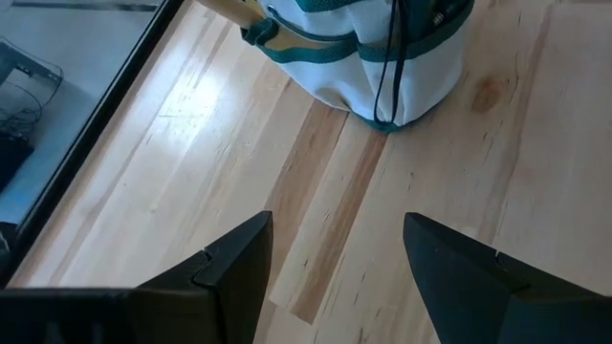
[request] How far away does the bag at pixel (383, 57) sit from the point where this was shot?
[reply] 0.188m
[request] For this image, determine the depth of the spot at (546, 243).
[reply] 0.206m
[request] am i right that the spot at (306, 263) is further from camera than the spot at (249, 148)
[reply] No
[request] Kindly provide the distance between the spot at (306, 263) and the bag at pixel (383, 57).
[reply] 0.172m
